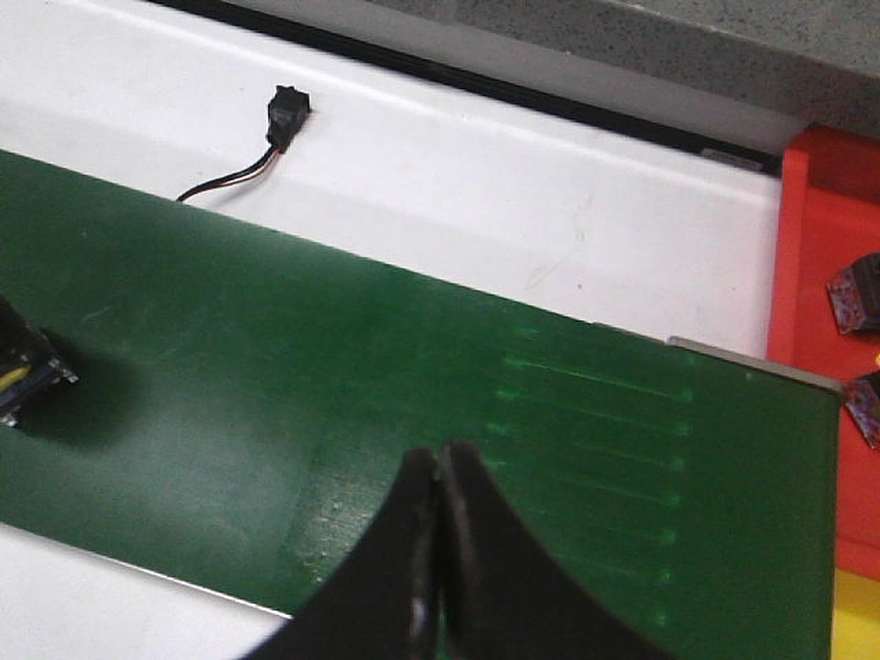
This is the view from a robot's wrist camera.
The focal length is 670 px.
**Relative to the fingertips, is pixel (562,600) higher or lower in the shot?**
Lower.

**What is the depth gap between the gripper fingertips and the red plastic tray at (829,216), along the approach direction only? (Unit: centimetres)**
Approx. 30.3 centimetres.

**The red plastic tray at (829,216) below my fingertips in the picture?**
No.

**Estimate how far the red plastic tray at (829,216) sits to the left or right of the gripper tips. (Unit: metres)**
0.236 metres right.

